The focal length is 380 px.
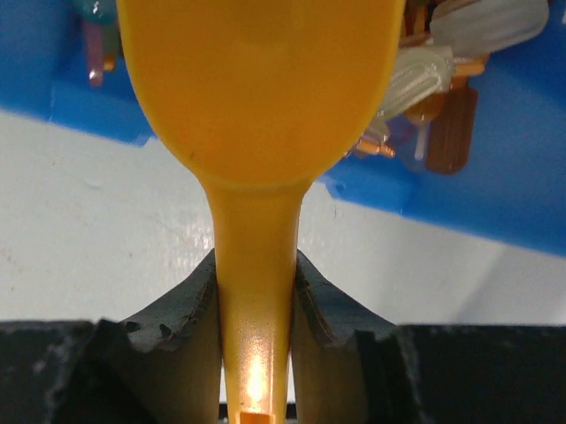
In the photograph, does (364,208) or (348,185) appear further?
(364,208)

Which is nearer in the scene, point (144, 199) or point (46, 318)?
point (144, 199)

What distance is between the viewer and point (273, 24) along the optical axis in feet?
0.26

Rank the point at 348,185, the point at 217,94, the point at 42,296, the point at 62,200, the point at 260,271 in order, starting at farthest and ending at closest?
1. the point at 42,296
2. the point at 62,200
3. the point at 348,185
4. the point at 260,271
5. the point at 217,94

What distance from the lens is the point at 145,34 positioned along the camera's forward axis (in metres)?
0.08

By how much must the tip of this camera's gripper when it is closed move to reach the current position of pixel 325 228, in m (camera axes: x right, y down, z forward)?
(0.035, -0.008, 0.079)

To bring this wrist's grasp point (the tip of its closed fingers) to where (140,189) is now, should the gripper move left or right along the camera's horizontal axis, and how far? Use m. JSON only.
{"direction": "left", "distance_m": 0.066}

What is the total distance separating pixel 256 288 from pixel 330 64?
2.45 inches

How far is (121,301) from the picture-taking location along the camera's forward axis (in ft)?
0.83

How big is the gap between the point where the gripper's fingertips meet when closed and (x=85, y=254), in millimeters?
134

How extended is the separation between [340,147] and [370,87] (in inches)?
0.58

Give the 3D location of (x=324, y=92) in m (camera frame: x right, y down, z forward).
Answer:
(0.009, -0.027, 0.085)

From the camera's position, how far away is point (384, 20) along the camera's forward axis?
0.08 metres

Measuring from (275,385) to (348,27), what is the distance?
105 millimetres

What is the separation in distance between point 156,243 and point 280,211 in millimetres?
144

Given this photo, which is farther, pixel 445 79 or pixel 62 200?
pixel 62 200

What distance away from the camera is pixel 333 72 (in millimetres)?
84

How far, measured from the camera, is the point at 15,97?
0.10 metres

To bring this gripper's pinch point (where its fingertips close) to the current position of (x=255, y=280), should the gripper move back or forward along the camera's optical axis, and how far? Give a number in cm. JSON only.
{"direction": "back", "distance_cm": 4.1}

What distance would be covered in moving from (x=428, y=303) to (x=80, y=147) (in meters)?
0.25

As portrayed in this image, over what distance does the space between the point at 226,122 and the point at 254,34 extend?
0.064ft

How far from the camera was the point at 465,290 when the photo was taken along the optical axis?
27.7 centimetres

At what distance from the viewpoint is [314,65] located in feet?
0.27

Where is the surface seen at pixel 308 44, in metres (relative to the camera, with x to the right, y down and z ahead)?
(0.005, -0.036, 0.082)

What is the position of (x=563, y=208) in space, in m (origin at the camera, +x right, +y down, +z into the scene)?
(0.067, -0.001, 0.094)

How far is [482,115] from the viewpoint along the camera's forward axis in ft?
0.40

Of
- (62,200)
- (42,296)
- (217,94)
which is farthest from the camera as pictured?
(42,296)
